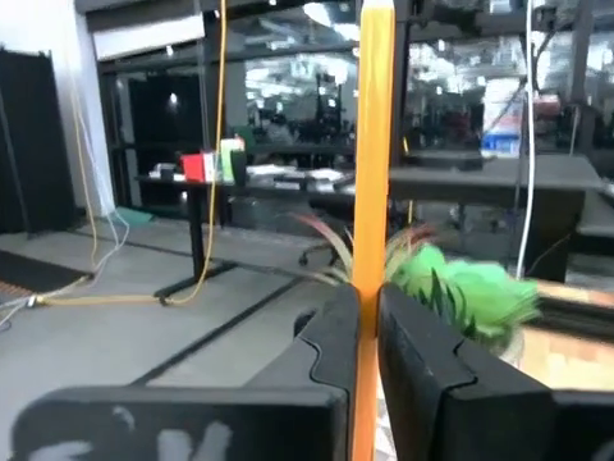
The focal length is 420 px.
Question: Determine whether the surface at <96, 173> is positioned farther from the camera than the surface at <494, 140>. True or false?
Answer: true

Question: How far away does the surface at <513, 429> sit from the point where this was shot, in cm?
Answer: about 4 centimetres

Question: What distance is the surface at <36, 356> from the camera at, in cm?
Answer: about 207 centimetres

